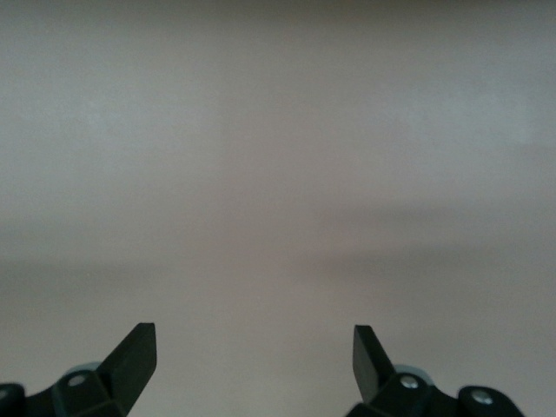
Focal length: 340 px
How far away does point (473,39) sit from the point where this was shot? About 50.2 centimeters.
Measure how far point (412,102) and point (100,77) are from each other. About 47.0 centimeters.
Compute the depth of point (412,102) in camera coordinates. About 51.5 centimeters.
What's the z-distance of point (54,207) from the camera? About 52.0 centimeters.
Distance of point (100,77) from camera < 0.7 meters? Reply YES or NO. YES.
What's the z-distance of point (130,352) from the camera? About 12.4 centimeters.
